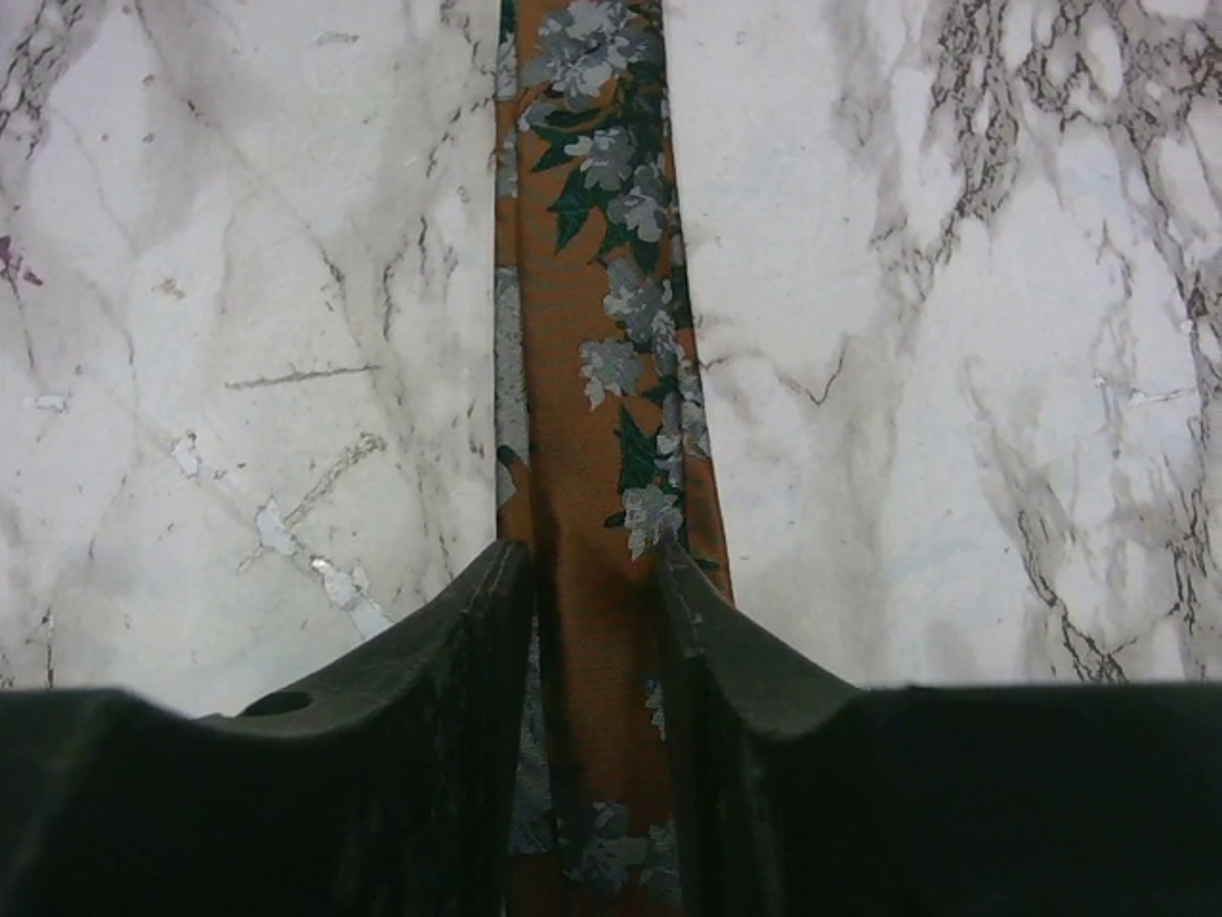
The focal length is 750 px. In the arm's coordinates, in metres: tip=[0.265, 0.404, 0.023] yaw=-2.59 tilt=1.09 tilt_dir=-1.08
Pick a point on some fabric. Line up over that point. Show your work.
Fabric: at (604, 469)
Spot straight below the gripper: (587, 561)
Gap right in the image ≈ 0.003 m
Gap up in the image ≈ 0.018 m
Image right, in the arm's axes = (cos(yaw), sin(yaw)) = (cos(-2.59), sin(-2.59)) = (-0.852, -0.524)
Image up, in the arm's axes = (-sin(yaw), cos(yaw)) = (0.524, -0.852)
Move = gap right × image right + gap up × image up = 0.003 × (-0.852, -0.524) + 0.018 × (0.524, -0.852) = (0.007, -0.017) m
Target = tip + move = (0.265, 0.404) + (0.007, -0.017) = (0.272, 0.387) m
Distance to move = √(0.007² + (-0.017)²) = 0.018 m
Lined up to begin with (within 0.02 m)? 0.018 < 0.02, so yes
